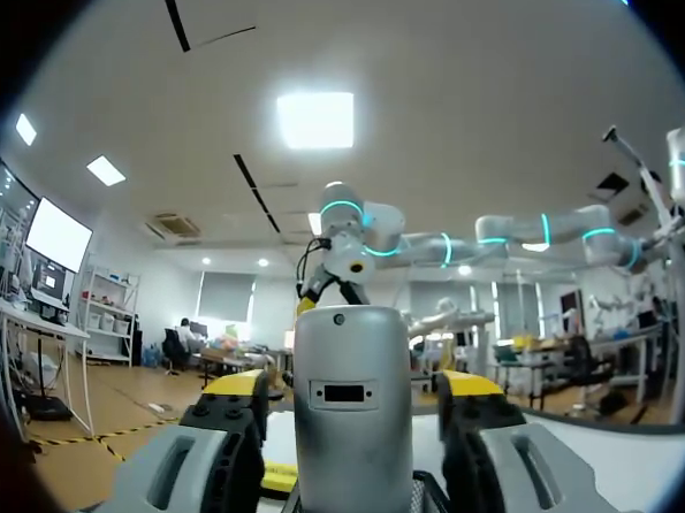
From where the picture was taken, pixel (x=509, y=296) is about 14.5 feet away.
Pixel (x=436, y=197) has a depth from the camera of 9.0 feet.
Along the camera's viewing axis, pixel (x=222, y=203) is 9.8 feet out.
Looking through the camera, pixel (x=421, y=359) is about 14.7 feet away.
Depth-wise, pixel (x=508, y=163) exceeds pixel (x=532, y=102) by 2.5 feet.
The image puts pixel (x=271, y=323) at a depth of 15.4 feet.
